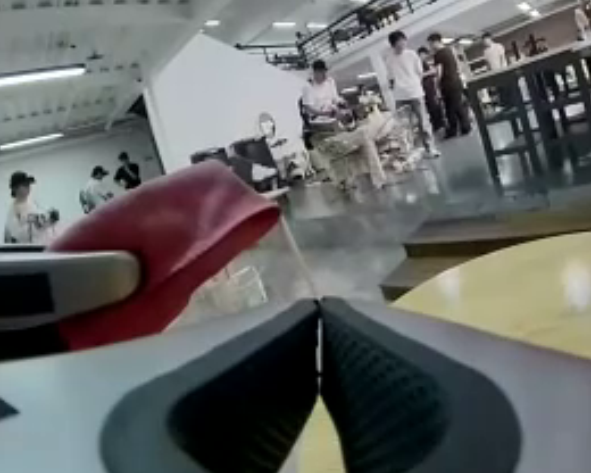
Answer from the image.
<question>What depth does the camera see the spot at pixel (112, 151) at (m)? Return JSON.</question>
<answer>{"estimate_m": 5.02}</answer>
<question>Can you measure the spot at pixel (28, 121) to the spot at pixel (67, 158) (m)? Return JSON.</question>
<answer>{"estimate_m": 0.81}</answer>
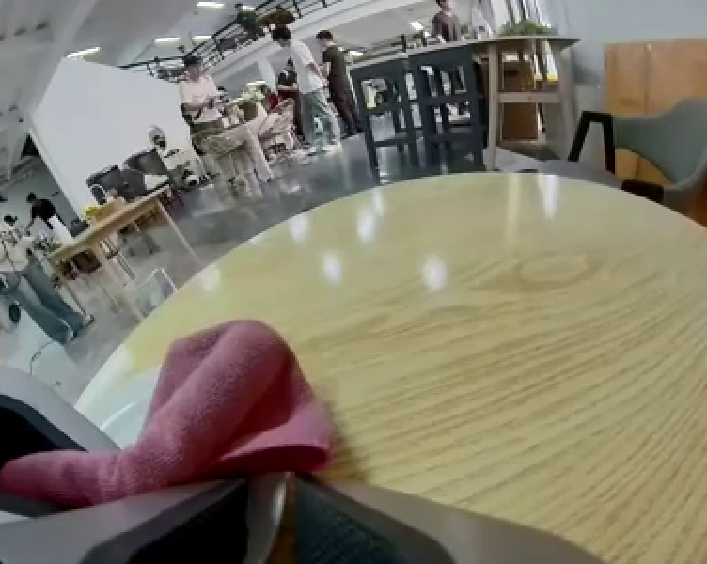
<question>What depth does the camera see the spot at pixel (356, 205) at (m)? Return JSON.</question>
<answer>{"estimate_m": 0.33}</answer>
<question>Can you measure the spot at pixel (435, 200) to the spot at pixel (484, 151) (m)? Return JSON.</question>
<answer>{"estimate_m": 1.98}</answer>
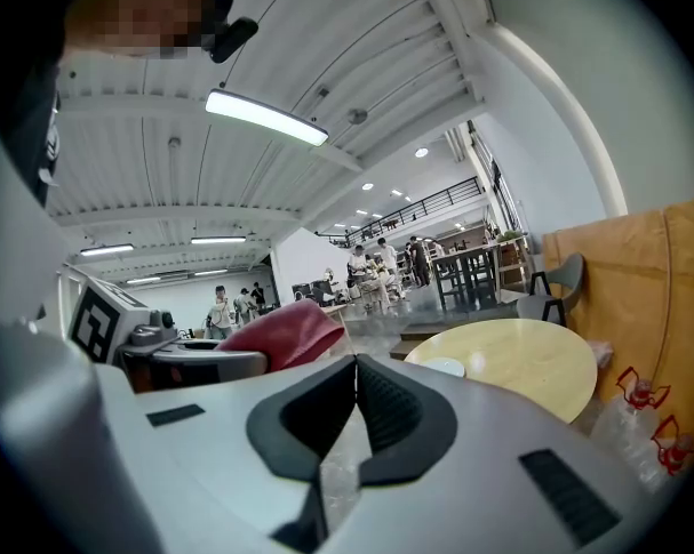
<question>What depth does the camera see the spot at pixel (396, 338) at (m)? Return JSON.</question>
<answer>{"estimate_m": 2.44}</answer>
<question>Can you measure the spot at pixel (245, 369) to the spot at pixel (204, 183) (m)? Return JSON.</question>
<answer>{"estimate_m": 3.02}</answer>
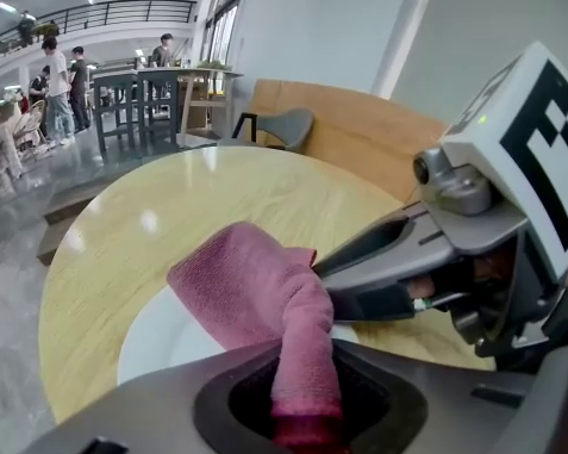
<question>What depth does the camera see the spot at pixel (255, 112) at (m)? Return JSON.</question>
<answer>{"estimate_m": 1.56}</answer>
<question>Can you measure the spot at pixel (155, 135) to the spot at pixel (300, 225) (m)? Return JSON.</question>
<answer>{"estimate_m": 2.67}</answer>
